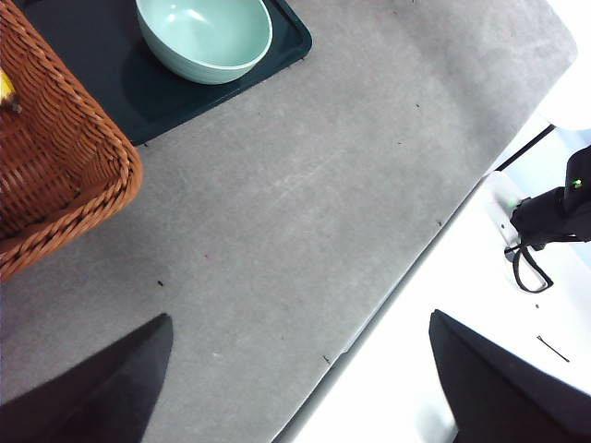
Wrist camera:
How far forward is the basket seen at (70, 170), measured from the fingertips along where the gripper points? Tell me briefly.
Still 208 millimetres.
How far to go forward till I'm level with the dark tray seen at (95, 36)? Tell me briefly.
306 millimetres in the pointing direction.
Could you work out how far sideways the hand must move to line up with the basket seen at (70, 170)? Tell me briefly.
177 millimetres to the left, more or less.
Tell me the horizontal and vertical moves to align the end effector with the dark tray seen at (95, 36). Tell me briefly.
I'd say 186 millimetres to the left and 95 millimetres up.
